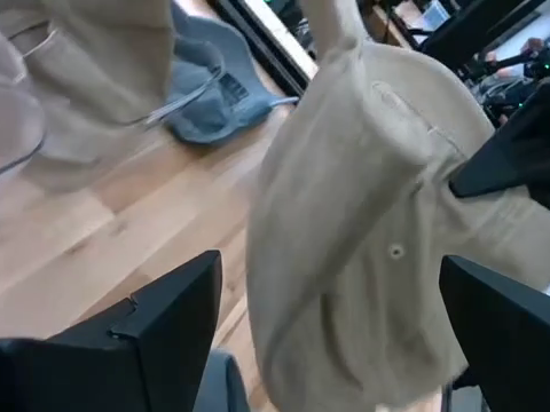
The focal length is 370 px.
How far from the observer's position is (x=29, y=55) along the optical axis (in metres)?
0.32

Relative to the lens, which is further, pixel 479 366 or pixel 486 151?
pixel 486 151

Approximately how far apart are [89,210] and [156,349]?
0.948 ft

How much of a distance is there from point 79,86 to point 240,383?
0.886 feet

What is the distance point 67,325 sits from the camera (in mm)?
273

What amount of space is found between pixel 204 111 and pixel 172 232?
0.16 m

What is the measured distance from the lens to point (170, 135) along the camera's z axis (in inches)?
16.59

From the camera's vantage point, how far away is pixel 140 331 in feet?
0.21

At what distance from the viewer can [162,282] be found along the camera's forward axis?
85mm

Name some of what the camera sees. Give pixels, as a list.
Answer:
- tan cloth (366, 229)

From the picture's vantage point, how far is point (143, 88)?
368 millimetres

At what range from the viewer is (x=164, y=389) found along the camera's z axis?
72 millimetres

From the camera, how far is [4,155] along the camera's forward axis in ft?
1.00

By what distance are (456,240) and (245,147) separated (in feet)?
1.16

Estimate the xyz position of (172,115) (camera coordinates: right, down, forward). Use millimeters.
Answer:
(-109, -98, 412)

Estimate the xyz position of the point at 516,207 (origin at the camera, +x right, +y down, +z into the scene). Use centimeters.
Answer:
(12.7, 0.1, 18.3)

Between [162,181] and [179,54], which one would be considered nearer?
[162,181]

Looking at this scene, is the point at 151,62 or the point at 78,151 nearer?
the point at 78,151
